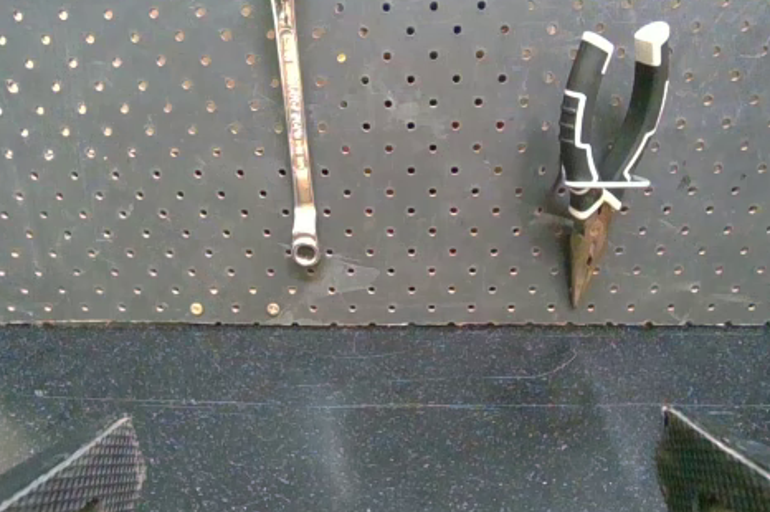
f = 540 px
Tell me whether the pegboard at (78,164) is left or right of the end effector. left
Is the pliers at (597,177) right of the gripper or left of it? right
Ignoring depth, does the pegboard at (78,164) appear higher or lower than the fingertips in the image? higher
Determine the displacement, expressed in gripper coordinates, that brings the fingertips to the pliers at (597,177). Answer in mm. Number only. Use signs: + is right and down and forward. 102, 22, 214
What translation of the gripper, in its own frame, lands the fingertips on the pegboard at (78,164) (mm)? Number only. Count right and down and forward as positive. -207, 27, 236
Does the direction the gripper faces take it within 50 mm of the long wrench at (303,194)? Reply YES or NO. NO
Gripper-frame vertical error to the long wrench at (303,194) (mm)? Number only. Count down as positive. 43
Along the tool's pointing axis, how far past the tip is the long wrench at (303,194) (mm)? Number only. 234
